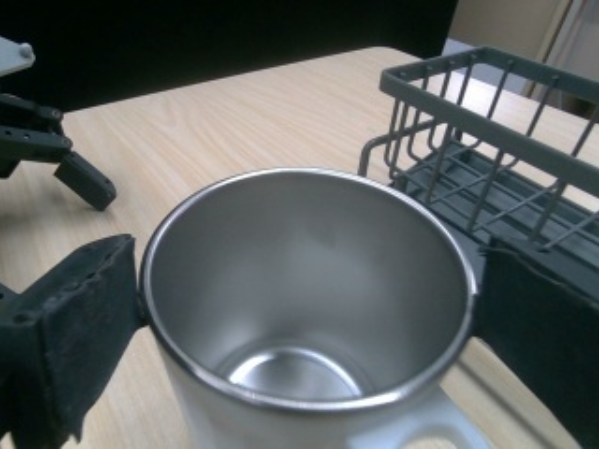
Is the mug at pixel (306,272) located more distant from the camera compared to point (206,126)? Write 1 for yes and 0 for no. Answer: 0
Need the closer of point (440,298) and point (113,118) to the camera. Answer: point (440,298)
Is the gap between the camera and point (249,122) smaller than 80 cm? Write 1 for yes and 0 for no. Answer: 1
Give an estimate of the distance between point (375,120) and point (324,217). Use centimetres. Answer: 28.0
